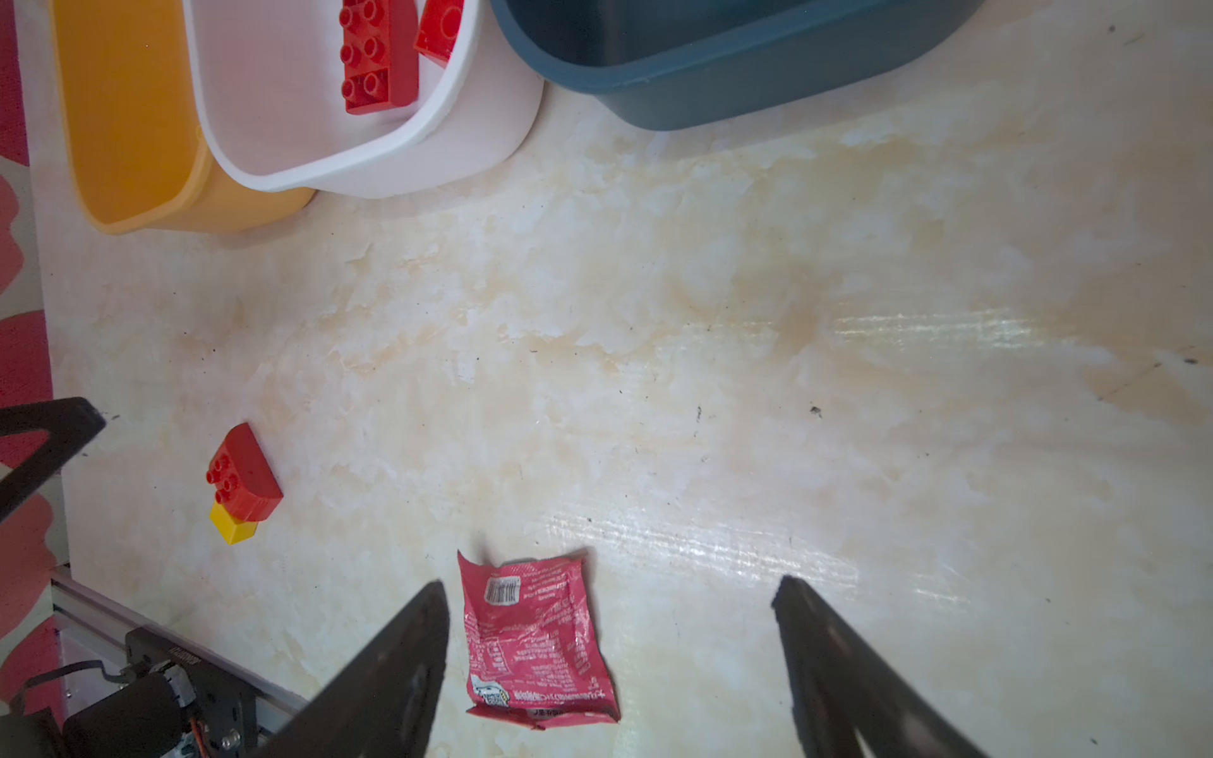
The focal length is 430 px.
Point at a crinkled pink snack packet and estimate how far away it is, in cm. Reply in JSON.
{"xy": [537, 672], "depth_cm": 20.6}
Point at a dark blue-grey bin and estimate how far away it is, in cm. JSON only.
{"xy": [684, 64], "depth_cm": 11.1}
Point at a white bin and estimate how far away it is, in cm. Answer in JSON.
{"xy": [284, 135], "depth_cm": 22.1}
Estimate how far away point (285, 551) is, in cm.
31.4
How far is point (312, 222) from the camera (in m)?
0.277
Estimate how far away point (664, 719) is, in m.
0.199
